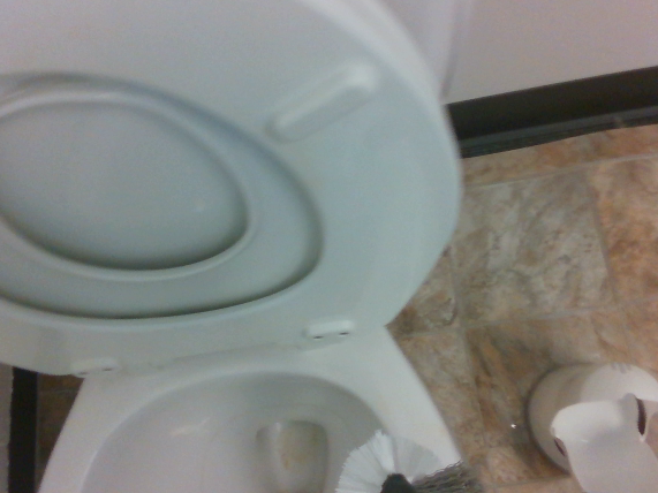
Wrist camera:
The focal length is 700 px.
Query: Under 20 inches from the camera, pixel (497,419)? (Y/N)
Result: N
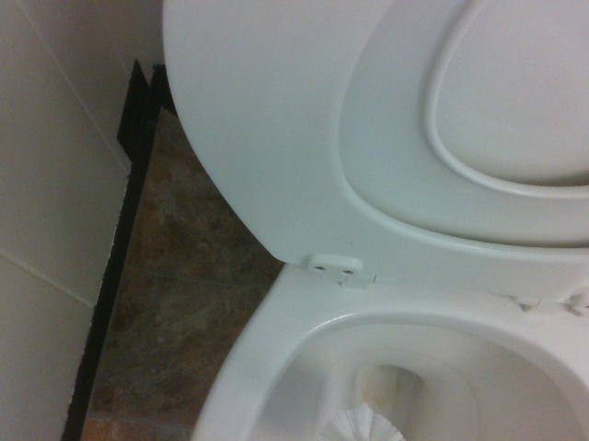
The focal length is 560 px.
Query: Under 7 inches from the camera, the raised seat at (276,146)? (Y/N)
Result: N
